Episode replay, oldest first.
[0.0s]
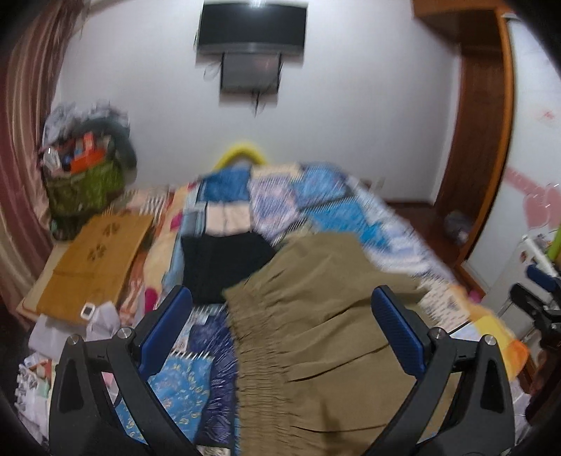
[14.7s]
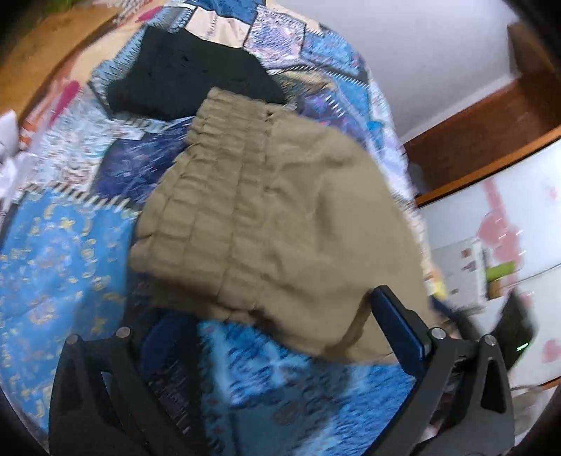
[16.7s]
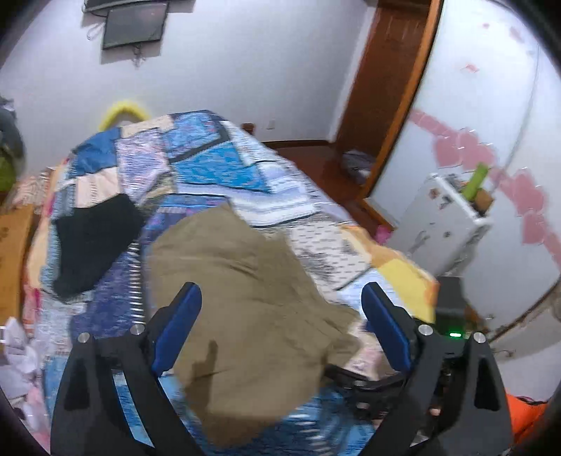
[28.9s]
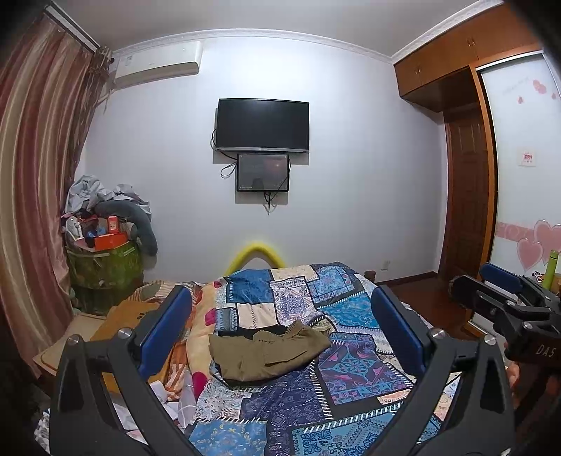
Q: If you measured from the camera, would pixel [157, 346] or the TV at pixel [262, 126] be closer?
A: pixel [157, 346]
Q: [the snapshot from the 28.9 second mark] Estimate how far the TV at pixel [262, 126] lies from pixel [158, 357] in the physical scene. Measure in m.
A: 1.701
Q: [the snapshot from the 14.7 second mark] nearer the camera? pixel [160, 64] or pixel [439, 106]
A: pixel [160, 64]
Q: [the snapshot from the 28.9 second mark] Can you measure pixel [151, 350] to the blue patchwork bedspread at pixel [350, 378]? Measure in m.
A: 0.476
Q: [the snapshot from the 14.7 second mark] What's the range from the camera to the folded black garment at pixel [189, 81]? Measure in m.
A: 0.256
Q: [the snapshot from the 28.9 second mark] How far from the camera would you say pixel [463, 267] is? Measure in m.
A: 1.728
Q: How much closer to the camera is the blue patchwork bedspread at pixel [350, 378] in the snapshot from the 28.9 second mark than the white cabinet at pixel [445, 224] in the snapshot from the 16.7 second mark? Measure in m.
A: 0.379
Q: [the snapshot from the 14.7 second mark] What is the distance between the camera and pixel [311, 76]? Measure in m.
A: 0.345
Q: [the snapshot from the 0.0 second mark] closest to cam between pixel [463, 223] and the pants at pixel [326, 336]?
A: pants at pixel [326, 336]
